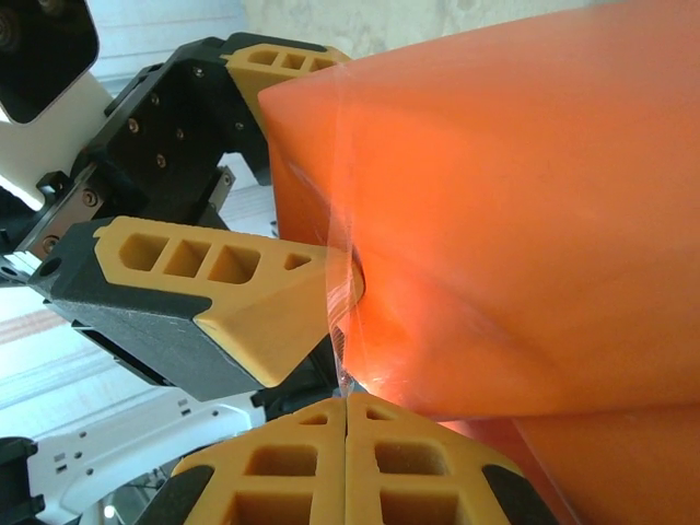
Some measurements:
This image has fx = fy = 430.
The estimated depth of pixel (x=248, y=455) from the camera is 0.07 m.
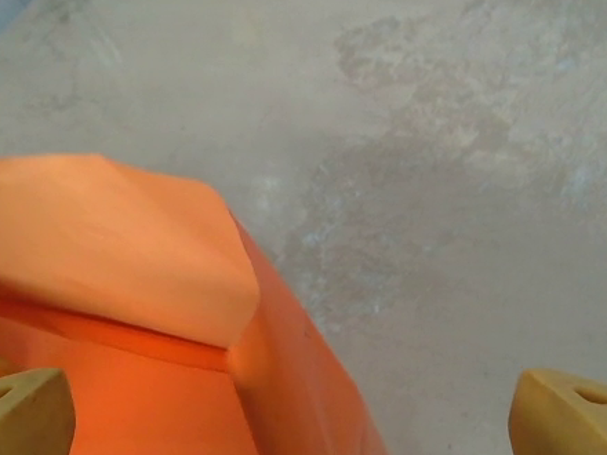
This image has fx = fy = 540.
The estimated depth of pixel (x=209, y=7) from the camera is 0.54 m.
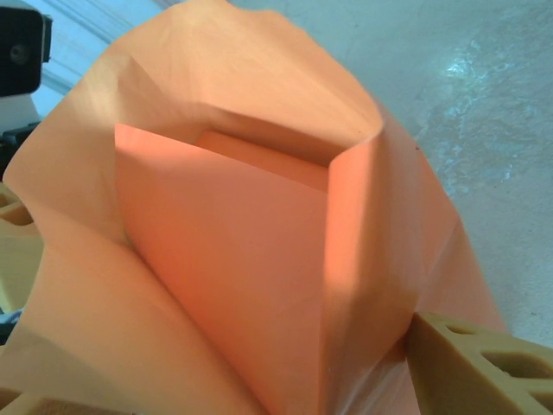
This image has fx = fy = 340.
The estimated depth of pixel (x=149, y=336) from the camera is 0.07 m.
